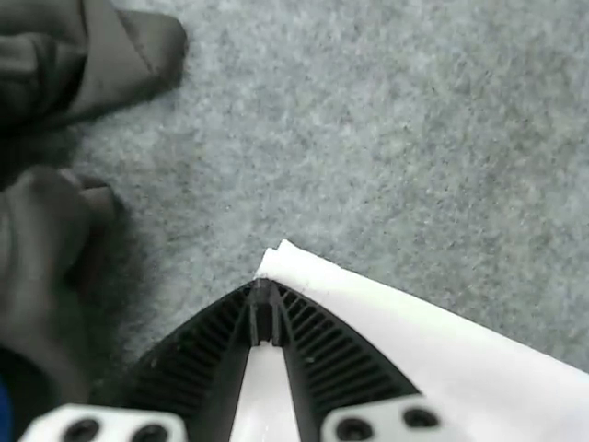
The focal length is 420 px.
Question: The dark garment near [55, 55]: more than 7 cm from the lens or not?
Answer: yes

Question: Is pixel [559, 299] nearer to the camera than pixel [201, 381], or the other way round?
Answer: pixel [201, 381]

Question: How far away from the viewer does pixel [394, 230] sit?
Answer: 12.6 cm

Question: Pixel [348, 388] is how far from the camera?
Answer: 8.4 cm

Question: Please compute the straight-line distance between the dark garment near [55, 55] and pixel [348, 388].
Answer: 10.0 cm

